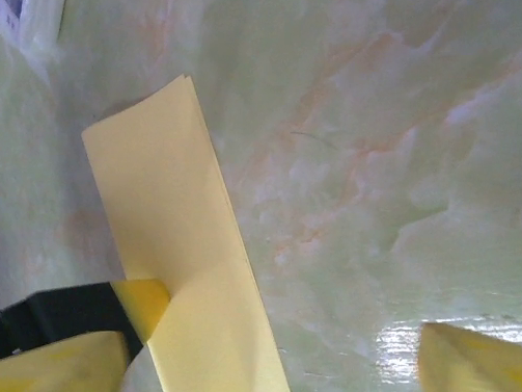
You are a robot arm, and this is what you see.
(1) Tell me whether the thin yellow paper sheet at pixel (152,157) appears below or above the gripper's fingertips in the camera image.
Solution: Above.
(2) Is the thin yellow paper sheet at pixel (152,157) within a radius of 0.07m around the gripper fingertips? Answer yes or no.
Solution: No.
